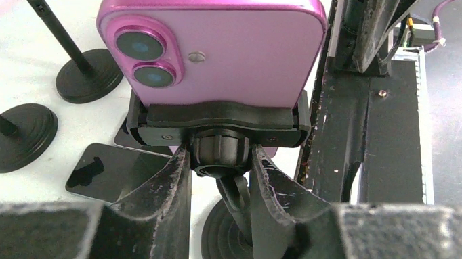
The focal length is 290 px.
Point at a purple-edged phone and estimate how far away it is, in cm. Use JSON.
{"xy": [206, 44], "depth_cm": 9.2}
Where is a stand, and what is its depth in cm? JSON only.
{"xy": [15, 139], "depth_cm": 40.8}
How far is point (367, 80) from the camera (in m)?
0.395
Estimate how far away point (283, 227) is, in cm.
5.0
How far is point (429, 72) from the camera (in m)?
0.391
